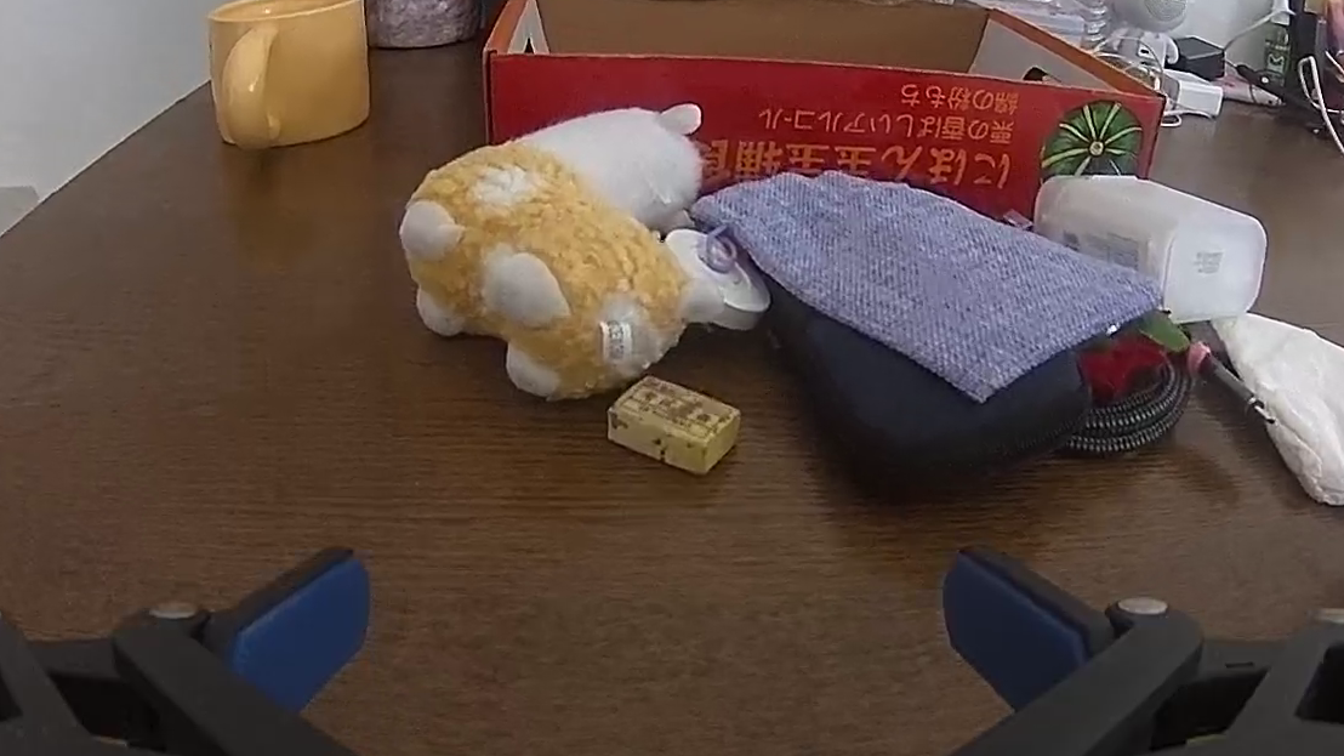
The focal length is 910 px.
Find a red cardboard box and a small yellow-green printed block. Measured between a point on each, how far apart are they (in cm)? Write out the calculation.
Red cardboard box: pixel (969, 103), depth ≈ 38.3 cm
Small yellow-green printed block: pixel (679, 427), depth ≈ 24.2 cm
Difference across the image ≈ 18.6 cm
Depth difference = 38.3 - 24.2 = 14.1 cm
Straight-line distance = √(difference across the image² + depth difference²) = √(18.6² + 14.1²) = 23.3 cm
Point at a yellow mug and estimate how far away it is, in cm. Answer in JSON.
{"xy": [289, 55], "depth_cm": 44.6}
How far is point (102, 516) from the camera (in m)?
0.213
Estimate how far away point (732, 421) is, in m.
0.248
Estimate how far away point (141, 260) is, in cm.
34.7
